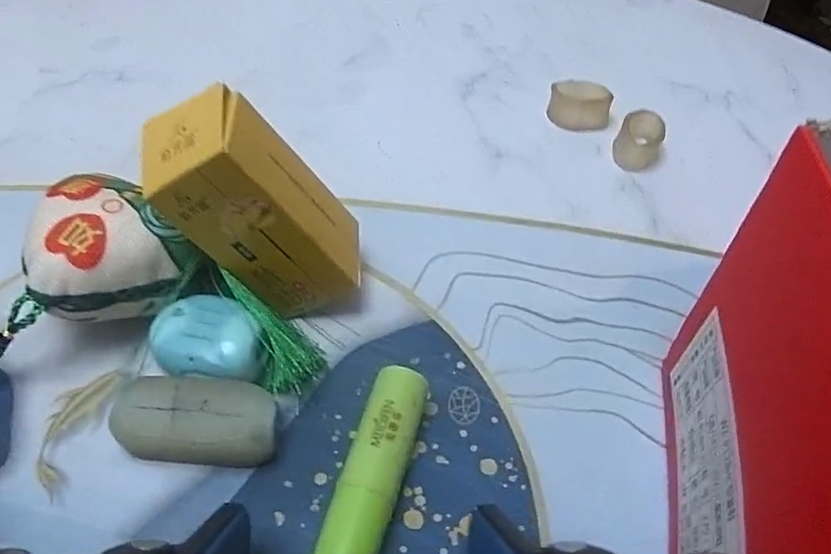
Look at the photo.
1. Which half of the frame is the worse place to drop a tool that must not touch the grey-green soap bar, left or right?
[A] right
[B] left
[B] left
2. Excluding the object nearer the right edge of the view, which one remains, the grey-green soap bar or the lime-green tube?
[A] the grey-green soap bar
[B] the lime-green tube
[A] the grey-green soap bar
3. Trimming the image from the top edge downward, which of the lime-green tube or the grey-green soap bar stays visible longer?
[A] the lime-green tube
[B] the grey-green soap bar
[A] the lime-green tube
